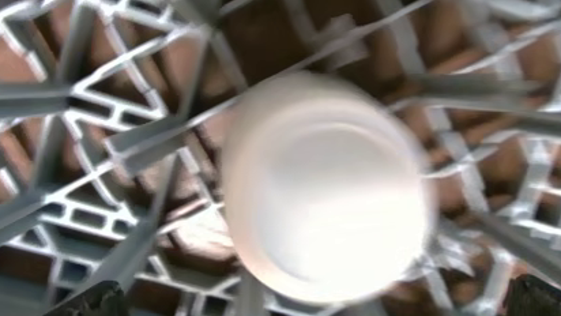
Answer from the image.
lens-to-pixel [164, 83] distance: 21.3cm
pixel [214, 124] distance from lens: 21.7cm
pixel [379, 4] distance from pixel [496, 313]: 17.5cm
